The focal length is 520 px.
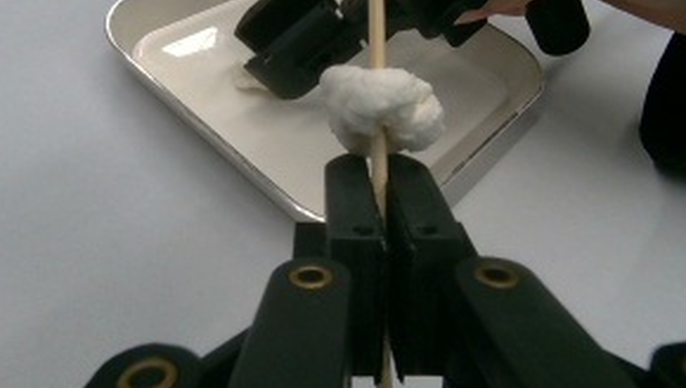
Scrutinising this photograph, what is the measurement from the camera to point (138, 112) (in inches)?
7.61

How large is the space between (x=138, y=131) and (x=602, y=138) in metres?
0.203

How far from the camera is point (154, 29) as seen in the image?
220 mm

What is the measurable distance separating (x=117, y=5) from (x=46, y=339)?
13.2 cm

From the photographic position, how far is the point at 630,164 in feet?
0.763

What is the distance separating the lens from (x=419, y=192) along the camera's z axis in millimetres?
87

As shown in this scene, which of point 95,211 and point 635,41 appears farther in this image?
point 635,41

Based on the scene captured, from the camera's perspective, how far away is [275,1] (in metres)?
0.199

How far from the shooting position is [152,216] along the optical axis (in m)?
0.168

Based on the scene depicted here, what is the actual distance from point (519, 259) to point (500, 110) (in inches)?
3.07

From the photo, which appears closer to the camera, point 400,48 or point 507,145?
point 507,145

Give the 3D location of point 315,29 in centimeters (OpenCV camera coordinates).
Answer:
(-1.0, -6.0, 18.4)

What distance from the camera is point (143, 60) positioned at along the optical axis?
208 millimetres

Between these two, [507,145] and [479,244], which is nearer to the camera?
[479,244]

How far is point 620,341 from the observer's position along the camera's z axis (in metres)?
0.176

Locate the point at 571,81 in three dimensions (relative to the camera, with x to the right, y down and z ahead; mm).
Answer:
(117, -58, 265)

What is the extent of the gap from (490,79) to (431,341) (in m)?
0.197
